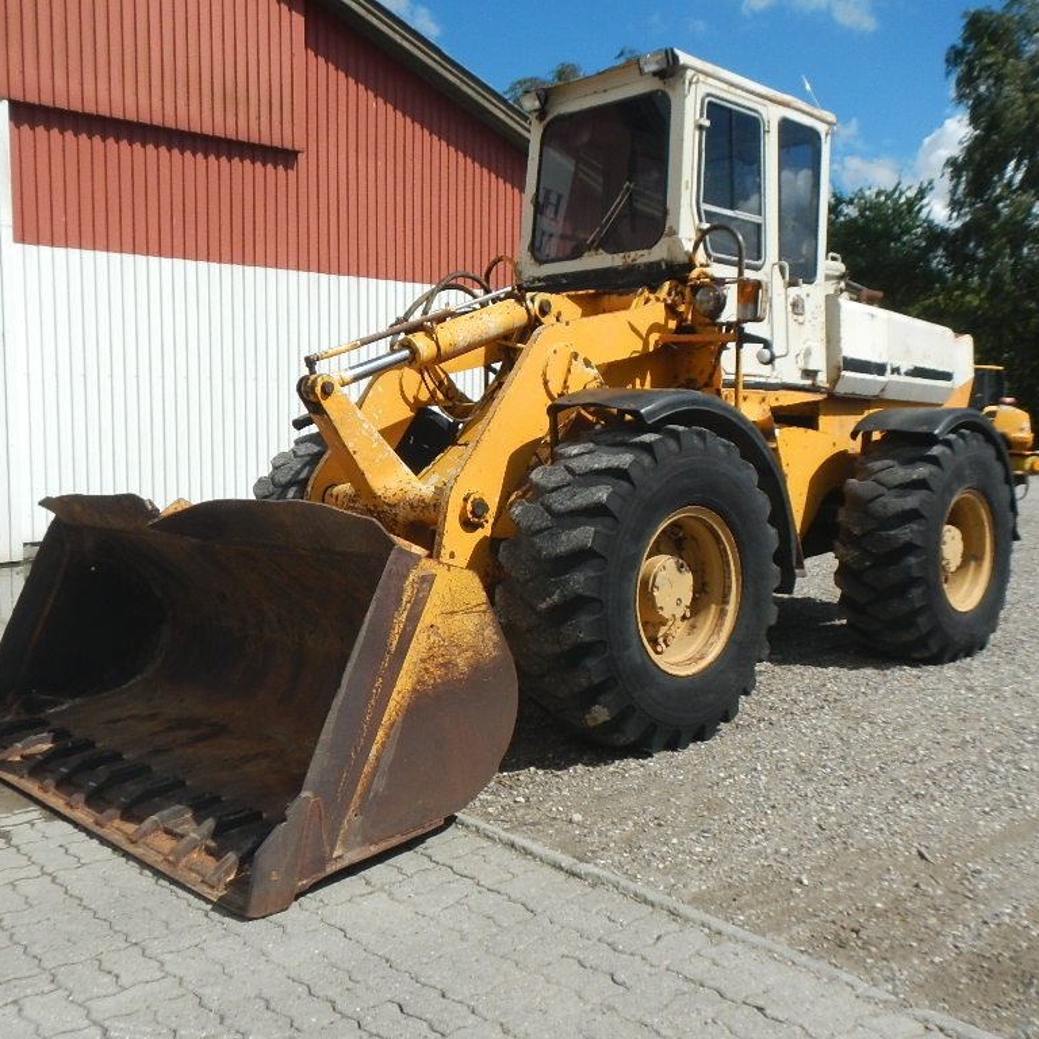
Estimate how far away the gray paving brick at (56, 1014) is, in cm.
295.9
